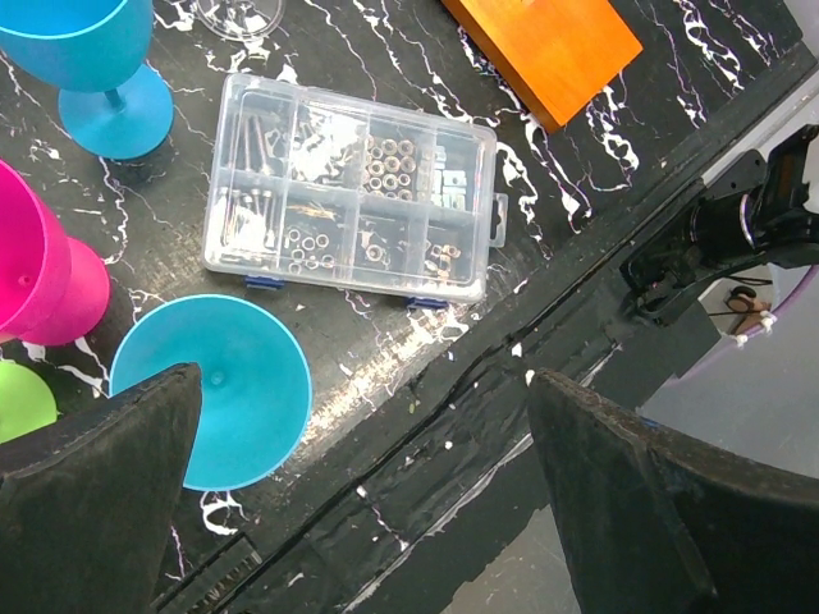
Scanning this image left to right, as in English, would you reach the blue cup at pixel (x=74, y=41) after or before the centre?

before

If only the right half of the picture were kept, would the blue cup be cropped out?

yes

